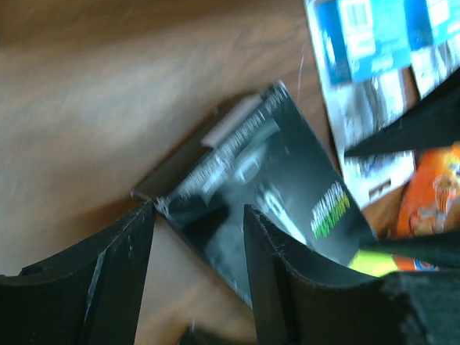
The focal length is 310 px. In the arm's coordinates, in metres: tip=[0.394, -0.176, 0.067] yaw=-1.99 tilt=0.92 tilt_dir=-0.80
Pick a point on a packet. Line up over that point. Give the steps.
Packet: pixel (349, 14)
Spot straight below the gripper: (193, 208)
Offset right in the picture ≈ 0.142 m
Offset up in the picture ≈ 0.138 m
Picture right, in the arm's axes = (cos(yaw), sin(yaw)) = (cos(-1.99), sin(-1.99)) = (-0.407, -0.913)
Picture up, in the arm's axes = (-sin(yaw), cos(yaw)) = (0.913, -0.407)
Move = offset right × picture right + offset up × picture up = 0.142 × (-0.407, -0.913) + 0.138 × (0.913, -0.407) = (0.068, -0.186) m
New position = tip + move = (0.394, -0.176) + (0.068, -0.186) = (0.462, -0.362) m
Distance to move = √(0.068² + (-0.186)²) = 0.198 m
Lined up before moving (within 0.02 m)? 0.198 ≥ 0.02, so no
